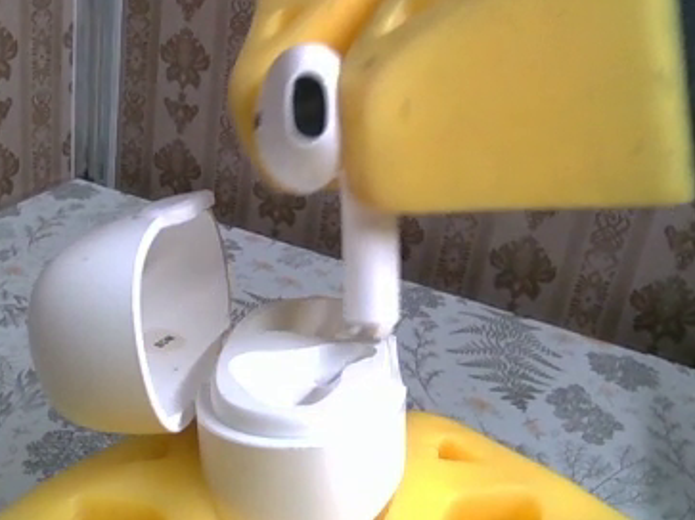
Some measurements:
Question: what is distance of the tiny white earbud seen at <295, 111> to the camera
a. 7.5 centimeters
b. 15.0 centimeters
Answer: a.

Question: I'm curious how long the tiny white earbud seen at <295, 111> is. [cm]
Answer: 1.5 centimeters

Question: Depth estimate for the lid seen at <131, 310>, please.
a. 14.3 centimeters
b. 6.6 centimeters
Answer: b.

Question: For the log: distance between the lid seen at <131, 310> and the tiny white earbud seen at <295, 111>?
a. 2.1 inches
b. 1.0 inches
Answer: b.

